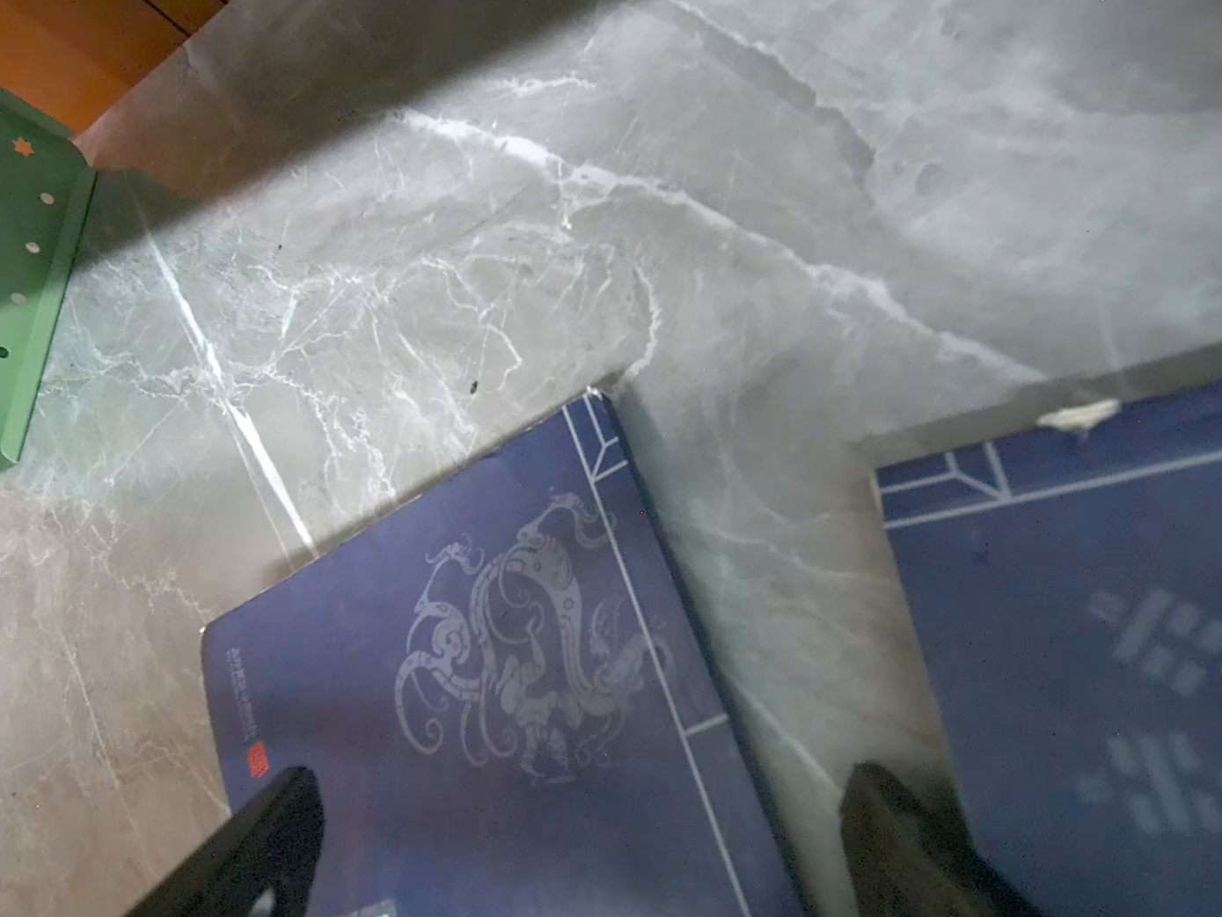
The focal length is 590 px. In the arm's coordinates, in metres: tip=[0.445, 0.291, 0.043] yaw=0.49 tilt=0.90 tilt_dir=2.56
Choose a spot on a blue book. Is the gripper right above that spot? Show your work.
Blue book: at (478, 670)
Where the gripper would land: (621, 777)
Gap right in the image ≈ -0.034 m
Gap up in the image ≈ 0.017 m
Image right, in the arm's axes = (cos(yaw), sin(yaw)) = (cos(0.49), sin(0.49)) = (0.882, 0.471)
Image up, in the arm's axes = (-sin(yaw), cos(yaw)) = (-0.471, 0.882)
Move = gap right · image right + gap up · image up = -0.034 · (0.882, 0.471) + 0.017 · (-0.471, 0.882) = (-0.038, -0.001) m
Goal = tip + move = (0.445, 0.291) + (-0.038, -0.001) = (0.407, 0.290) m
Distance to move = √((-0.038)² + (-0.001)²) = 0.038 m
Lined up (within 0.02 m)? 0.038 ≥ 0.02, so no
